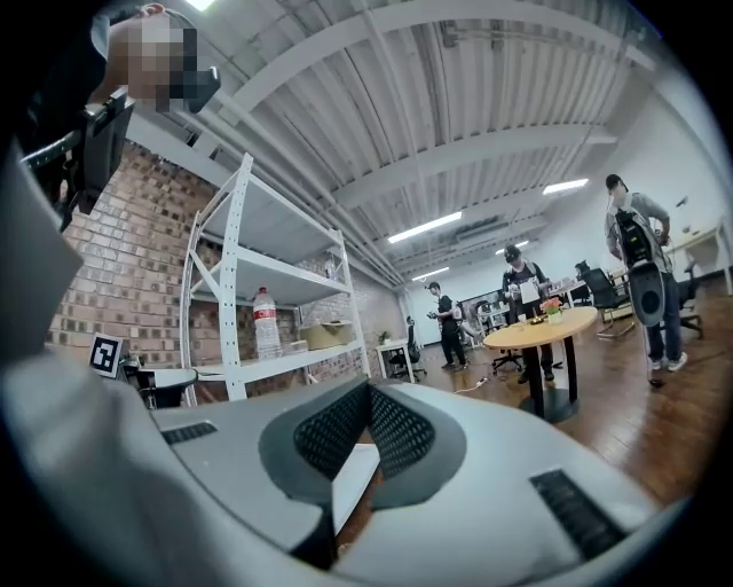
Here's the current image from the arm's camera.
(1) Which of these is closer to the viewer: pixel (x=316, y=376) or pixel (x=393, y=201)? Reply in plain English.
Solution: Of pixel (x=393, y=201) and pixel (x=316, y=376), the one nearer the lens is pixel (x=316, y=376).
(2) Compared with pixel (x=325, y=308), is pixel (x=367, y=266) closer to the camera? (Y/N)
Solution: N.
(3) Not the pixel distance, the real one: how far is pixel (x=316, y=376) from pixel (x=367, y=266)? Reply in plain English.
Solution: distance from pixel (x=316, y=376) to pixel (x=367, y=266) is roughly 2.95 meters
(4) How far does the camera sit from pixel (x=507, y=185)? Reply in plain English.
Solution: The estimated depth of pixel (x=507, y=185) from the camera is 2.32 meters.
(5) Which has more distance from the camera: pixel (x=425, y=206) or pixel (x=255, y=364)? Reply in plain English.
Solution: Depth comparison of pixel (x=255, y=364) and pixel (x=425, y=206): the farther is pixel (x=425, y=206).
